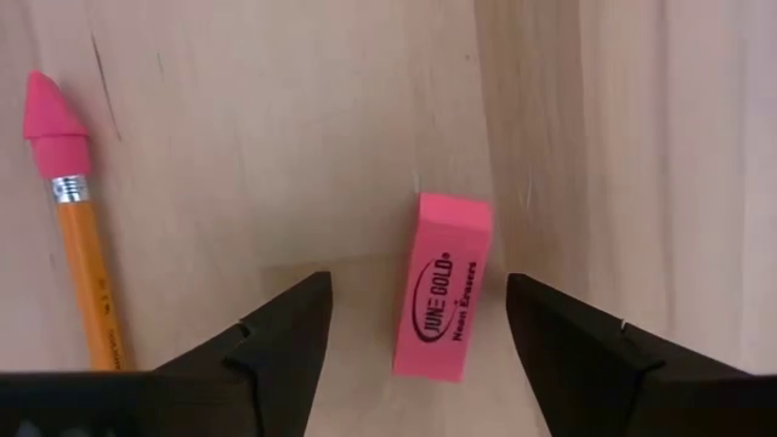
Is pulling the pink eraser at column 443, row 288 to the left in the photo a way to move it away from the orange pencil at column 77, row 244?
No.
If a robot asked for the item further left, in the camera's view, chose wrongly, which did it take, the pink eraser at column 443, row 288 or the orange pencil at column 77, row 244?
The pink eraser.
